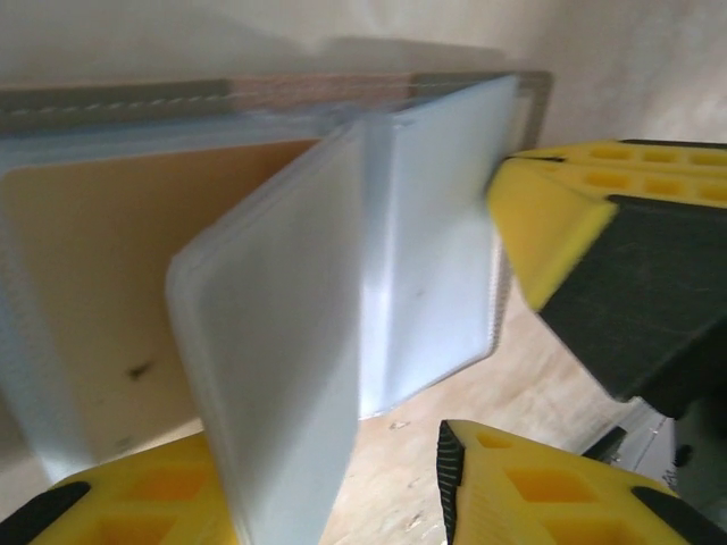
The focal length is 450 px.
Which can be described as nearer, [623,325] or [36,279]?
[36,279]

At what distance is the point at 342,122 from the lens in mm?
94

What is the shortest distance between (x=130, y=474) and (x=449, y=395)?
14.9 cm

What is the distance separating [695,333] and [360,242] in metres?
0.08

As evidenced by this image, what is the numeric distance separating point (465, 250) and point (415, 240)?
0.03 meters

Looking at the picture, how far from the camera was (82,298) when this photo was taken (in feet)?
0.24

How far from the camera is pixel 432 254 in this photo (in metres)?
0.12

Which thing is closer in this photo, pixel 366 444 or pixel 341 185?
pixel 341 185

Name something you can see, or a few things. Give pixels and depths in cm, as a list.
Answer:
- tan card (103,295): 7.6 cm

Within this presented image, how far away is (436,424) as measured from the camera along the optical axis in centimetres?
19.9

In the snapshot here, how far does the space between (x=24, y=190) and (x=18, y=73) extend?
17 mm

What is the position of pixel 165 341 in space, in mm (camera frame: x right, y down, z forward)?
(-38, 13, 88)

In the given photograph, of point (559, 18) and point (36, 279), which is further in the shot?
point (559, 18)

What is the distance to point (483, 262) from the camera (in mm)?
147

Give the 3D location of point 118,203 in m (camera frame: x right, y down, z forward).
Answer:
(-0.038, -0.012, 0.071)

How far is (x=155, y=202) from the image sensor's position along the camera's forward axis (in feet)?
0.24

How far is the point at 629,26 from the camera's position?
5.82 inches

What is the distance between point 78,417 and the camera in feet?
0.28
